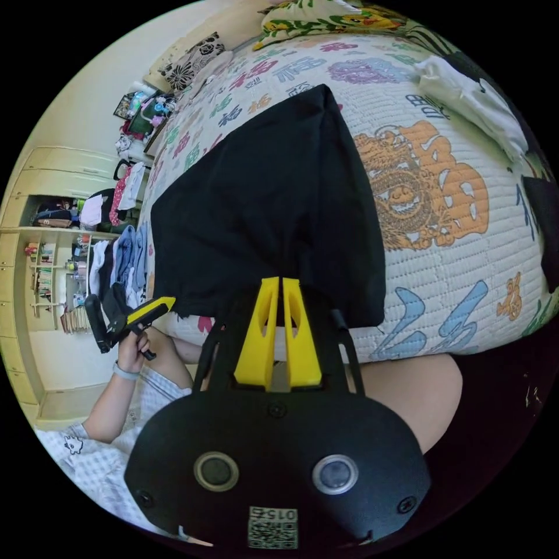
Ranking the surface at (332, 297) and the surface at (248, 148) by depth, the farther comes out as the surface at (248, 148).
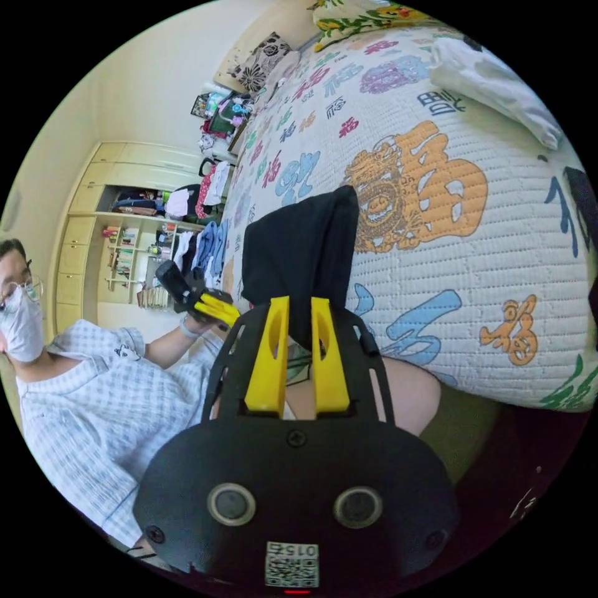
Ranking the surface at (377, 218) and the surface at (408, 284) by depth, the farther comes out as the surface at (377, 218).
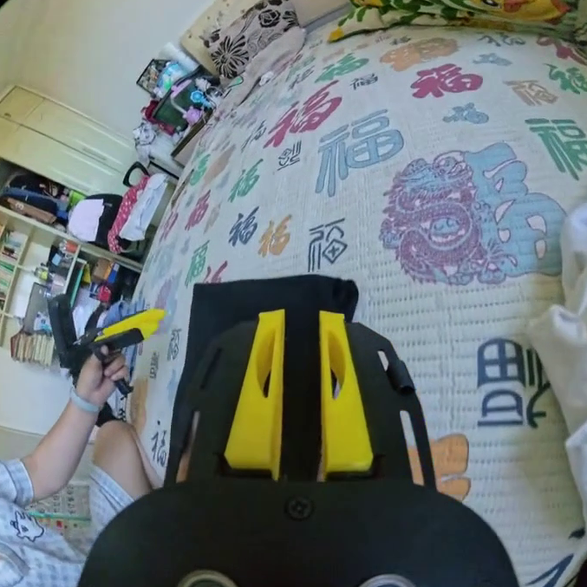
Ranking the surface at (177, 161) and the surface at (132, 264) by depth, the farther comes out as the surface at (132, 264).
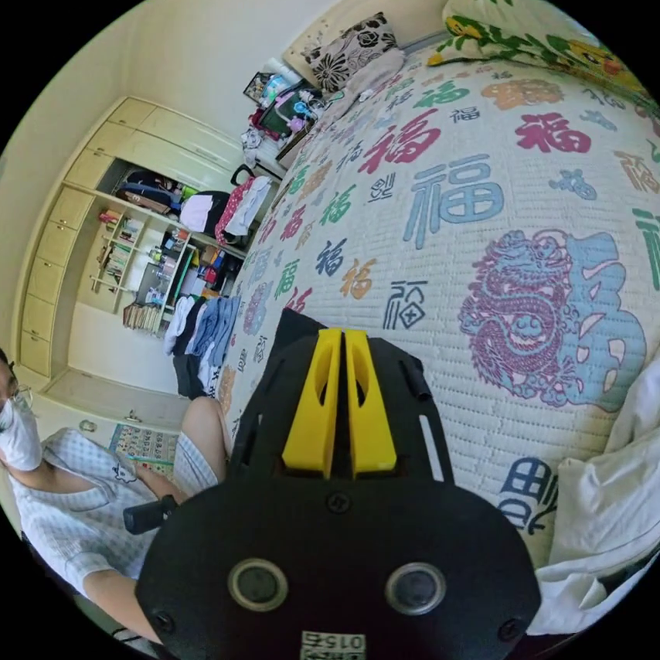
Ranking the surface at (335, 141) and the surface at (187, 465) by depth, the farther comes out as the surface at (335, 141).
